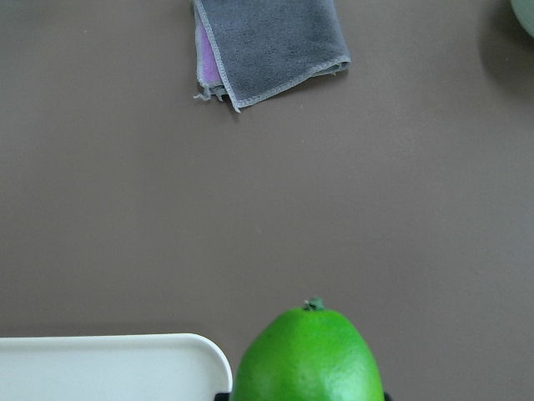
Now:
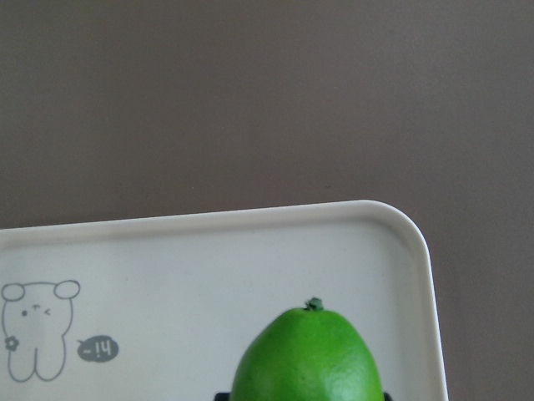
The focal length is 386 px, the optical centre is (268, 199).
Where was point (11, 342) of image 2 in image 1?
out of view
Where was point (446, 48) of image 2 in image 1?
[270, 204]
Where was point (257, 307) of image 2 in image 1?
out of view
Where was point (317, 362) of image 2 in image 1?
moved
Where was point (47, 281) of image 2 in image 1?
out of view
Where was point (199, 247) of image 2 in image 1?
[68, 361]
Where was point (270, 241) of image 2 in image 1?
[123, 359]
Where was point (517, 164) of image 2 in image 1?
hidden
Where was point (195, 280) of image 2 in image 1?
[63, 389]
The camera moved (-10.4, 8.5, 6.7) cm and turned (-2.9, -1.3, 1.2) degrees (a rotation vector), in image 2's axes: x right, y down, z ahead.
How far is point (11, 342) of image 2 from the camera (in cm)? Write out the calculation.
Same point in image 1: out of view, so can't triangulate
Estimated depth ≈ 25.6 cm
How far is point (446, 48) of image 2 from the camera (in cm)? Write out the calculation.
Same point in image 1: (270, 204)
Lens distortion: small
Corrected for the turn = (270, 204) rotated by (2.9, 1.3, -1.2) degrees = (279, 184)
Disparity in x = 279 - 446 = -167 px
Pixels from centre = 279 - 268 = 11 px
Depth = (focal length * move right - pixels from centre * move ahead) / disparity = (386 * (-10.4) - 11 * 6.7) / (-167) = (-4014.4 - 73.7) / (-167) = -4088.1 / (-167) = 24.5 cm
